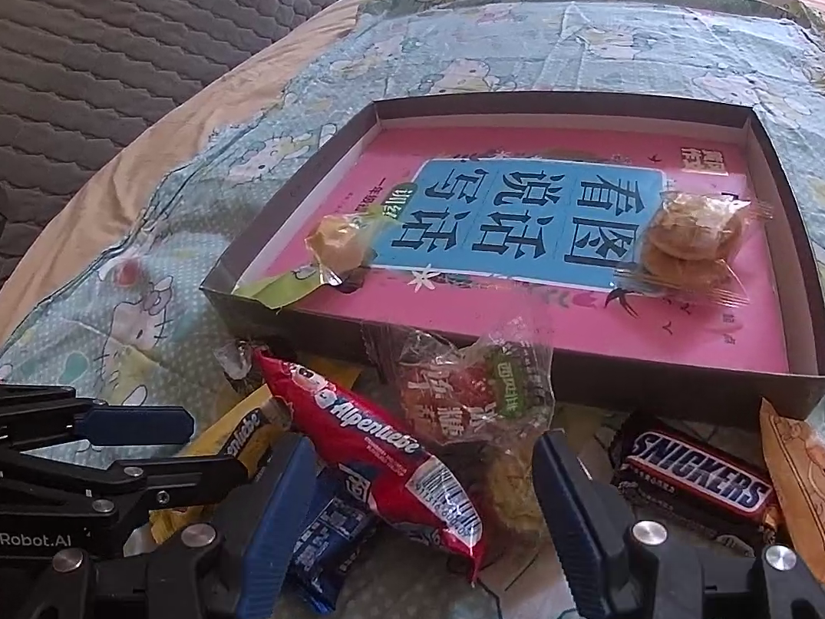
[request] Which direction, left or right, would the red wrapper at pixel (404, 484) need to go to end up on the other side of the orange packet at pixel (814, 474) as seen by the camera?
[reply] Right.
[request] From the camera's spot, on which side of the orange packet at pixel (814, 474) should I tell someone to look for the red wrapper, right or left?
[reply] Left.
